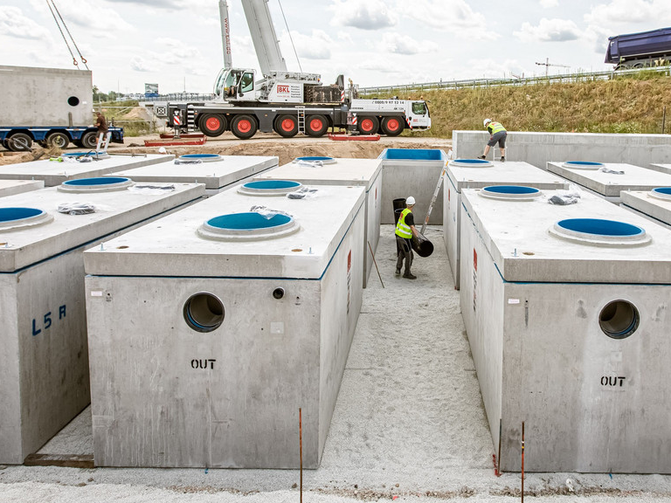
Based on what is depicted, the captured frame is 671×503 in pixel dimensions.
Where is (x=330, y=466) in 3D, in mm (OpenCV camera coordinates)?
(-26, 1541, 4870)

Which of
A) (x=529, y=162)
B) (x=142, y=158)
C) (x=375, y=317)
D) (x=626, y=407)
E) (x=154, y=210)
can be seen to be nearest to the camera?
(x=626, y=407)

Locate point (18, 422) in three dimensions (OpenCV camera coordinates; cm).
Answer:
(-217, 118, 499)

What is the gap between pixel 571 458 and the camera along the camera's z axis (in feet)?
14.9

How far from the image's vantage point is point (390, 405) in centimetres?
593

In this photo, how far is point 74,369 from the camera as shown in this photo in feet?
19.0

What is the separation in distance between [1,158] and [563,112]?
2562cm

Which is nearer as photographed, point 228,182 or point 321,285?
point 321,285

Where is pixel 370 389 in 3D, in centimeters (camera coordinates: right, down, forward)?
(34, 129, 633)

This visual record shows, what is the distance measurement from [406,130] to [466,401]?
30181mm

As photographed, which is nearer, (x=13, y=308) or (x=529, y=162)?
(x=13, y=308)

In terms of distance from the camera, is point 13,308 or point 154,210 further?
point 154,210

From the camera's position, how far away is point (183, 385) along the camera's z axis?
4.80 m

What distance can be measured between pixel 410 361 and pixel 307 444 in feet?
8.21

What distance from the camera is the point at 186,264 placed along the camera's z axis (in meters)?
4.67

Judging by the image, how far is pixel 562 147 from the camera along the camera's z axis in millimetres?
15130

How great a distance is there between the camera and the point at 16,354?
16.1 feet

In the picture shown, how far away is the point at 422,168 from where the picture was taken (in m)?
14.8

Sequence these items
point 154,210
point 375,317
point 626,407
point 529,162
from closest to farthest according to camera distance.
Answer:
point 626,407
point 154,210
point 375,317
point 529,162

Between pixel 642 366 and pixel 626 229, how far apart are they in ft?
3.75

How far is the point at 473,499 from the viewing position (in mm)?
4338

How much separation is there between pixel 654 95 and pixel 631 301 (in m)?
31.0

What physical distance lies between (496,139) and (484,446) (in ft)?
38.9
